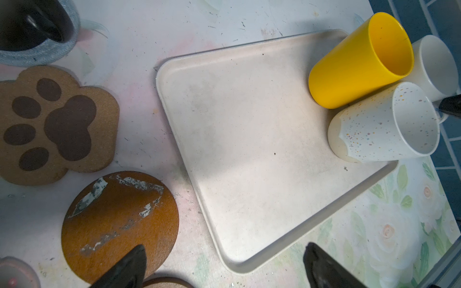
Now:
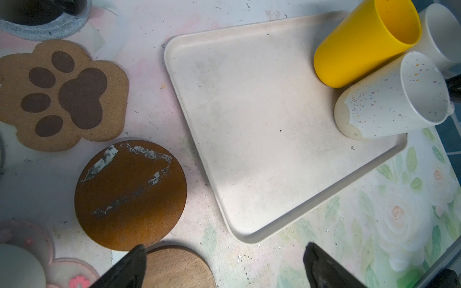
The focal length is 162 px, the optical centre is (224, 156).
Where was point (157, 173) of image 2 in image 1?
[148, 205]
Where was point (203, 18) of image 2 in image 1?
[197, 39]
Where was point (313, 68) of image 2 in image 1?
[308, 88]
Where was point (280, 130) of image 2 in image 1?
[274, 153]
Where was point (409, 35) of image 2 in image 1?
[401, 65]
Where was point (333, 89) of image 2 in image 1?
[327, 110]
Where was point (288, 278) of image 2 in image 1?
out of view
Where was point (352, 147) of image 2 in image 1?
[345, 168]
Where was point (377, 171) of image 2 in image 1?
[369, 191]
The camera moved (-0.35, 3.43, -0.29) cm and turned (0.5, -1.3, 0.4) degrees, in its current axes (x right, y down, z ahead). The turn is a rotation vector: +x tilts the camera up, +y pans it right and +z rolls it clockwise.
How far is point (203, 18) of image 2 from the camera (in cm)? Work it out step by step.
Match in image 1: (197, 39)
Lens distortion: small, but non-square pixels can throw off triangulation
Estimated depth ≈ 23.9 cm
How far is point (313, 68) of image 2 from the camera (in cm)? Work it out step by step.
Match in image 1: (308, 88)
Lens distortion: small, but non-square pixels can throw off triangulation
Estimated depth ≈ 28.1 cm
